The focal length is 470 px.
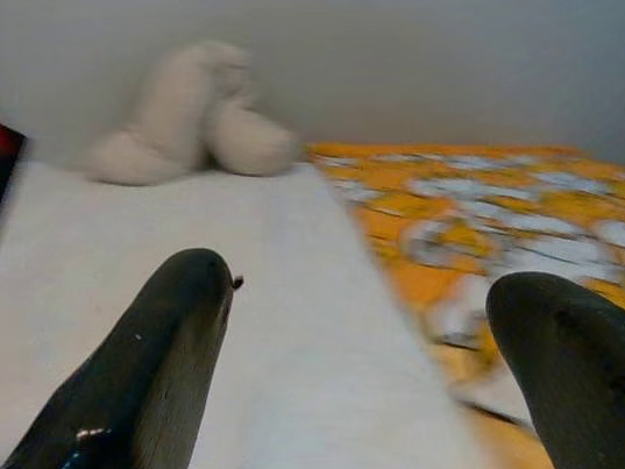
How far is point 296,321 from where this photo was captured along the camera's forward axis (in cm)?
51.1

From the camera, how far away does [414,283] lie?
1.904 ft

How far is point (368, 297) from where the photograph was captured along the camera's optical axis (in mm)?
559

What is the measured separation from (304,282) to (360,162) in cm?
63.7

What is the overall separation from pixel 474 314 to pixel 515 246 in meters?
0.248

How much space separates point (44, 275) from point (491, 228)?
0.648 m

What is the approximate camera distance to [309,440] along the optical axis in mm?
352

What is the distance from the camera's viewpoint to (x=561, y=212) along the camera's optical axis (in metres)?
0.830

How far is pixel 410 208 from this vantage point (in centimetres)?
83.6

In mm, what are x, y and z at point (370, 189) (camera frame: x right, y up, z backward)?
(117, 91, -960)

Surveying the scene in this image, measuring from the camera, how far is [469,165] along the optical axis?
114.4 centimetres

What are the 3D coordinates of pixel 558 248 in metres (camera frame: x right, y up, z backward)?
(0.358, -0.021, -0.679)

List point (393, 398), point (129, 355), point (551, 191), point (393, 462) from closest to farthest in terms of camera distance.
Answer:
point (129, 355), point (393, 462), point (393, 398), point (551, 191)

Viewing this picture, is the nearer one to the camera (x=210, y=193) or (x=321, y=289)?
(x=321, y=289)

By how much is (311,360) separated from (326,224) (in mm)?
371

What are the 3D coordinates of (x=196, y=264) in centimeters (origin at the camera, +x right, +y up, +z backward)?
(-2.3, -0.6, -9.4)

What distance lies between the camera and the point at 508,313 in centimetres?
9.7

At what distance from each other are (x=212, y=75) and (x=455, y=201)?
1.956 ft

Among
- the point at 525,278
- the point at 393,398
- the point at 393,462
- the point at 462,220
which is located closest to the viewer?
the point at 525,278

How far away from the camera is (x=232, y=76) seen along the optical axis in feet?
3.525

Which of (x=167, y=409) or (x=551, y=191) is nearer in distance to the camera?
(x=167, y=409)

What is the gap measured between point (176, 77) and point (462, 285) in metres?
0.803

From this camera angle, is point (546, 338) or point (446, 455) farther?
point (446, 455)
